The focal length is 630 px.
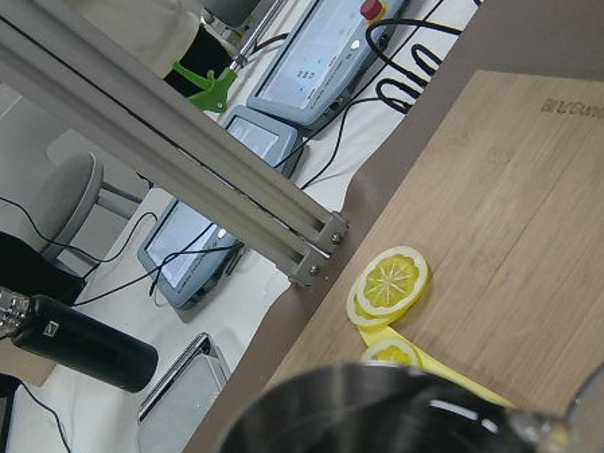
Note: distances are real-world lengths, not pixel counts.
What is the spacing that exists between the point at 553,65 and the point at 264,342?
0.323 m

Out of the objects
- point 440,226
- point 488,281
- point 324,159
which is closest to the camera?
point 488,281

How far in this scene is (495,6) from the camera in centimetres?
56.8

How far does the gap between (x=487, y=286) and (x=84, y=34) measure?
0.301 metres

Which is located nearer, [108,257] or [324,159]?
[324,159]

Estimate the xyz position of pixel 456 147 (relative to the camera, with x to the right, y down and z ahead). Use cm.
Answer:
(11.9, -6.1, 48.5)

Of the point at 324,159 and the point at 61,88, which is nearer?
the point at 61,88

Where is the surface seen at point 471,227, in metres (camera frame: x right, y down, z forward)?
(0.117, 0.001, 0.432)

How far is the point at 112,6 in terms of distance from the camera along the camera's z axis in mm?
1299

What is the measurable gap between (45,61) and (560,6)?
390 millimetres

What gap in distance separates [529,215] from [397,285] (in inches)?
3.93

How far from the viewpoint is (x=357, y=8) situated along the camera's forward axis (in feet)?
3.007

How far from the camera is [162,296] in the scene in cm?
95.5

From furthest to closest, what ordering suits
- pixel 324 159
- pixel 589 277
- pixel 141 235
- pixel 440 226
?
pixel 141 235
pixel 324 159
pixel 440 226
pixel 589 277

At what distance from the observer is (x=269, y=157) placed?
0.869 meters

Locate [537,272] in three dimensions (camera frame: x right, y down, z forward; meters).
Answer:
(0.143, 0.028, 0.379)

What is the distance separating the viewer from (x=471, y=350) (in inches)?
15.00

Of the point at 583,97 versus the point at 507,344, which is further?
the point at 583,97

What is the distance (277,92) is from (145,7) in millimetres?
552

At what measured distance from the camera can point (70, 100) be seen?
407 millimetres

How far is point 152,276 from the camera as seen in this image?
95.4cm

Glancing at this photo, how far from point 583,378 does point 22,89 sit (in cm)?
36.7

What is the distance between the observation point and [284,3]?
1.168 meters
